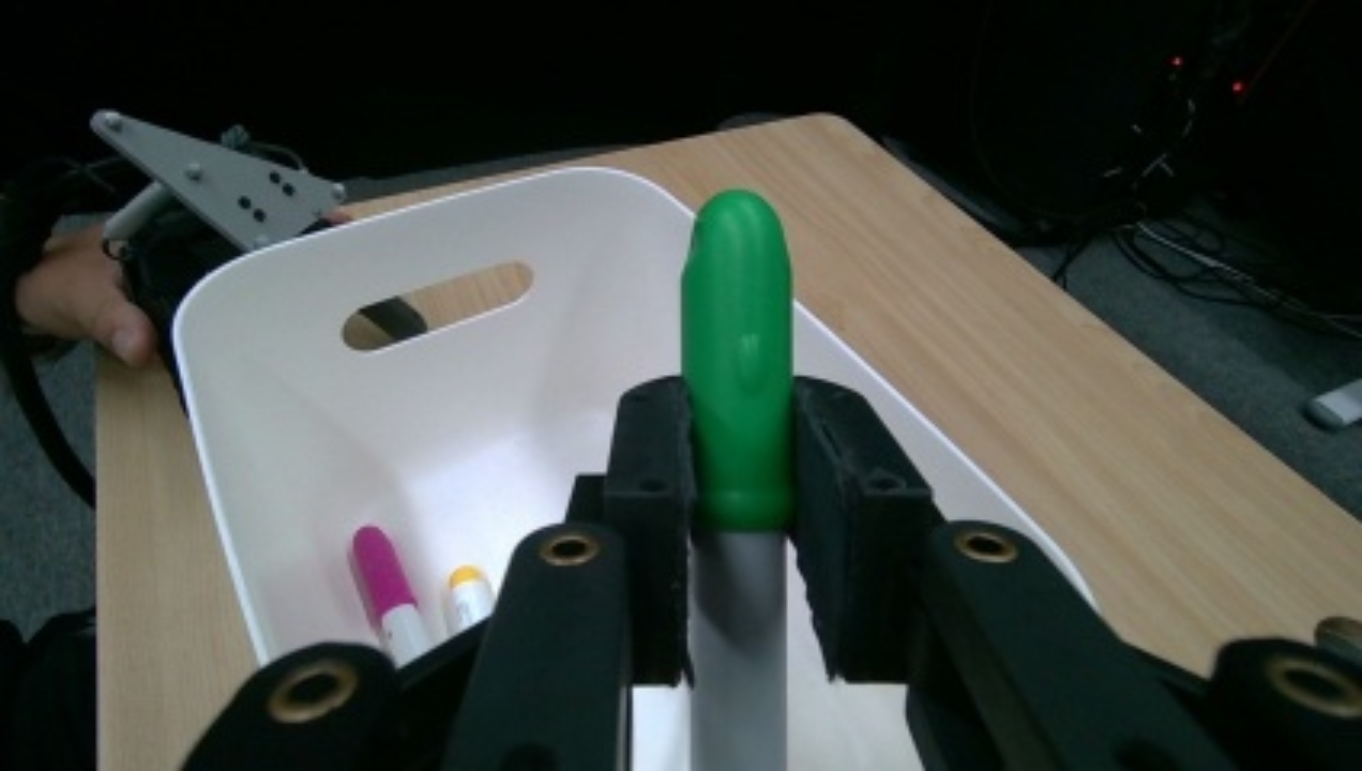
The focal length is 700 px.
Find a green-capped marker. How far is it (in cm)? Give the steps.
Position in the image: (734, 277)
Edges: (682, 359), (791, 359)
Size in pixels = 791 - 682 = 109 px
Real size ~ 1.6 cm
Distance from the camera = focal length * real size / size in pixels = 700 * 1.6 / 109 = 10.3 cm
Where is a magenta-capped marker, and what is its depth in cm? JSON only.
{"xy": [380, 576], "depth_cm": 29.6}
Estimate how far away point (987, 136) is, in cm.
159.6
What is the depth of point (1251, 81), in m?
1.674
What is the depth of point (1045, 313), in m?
0.491
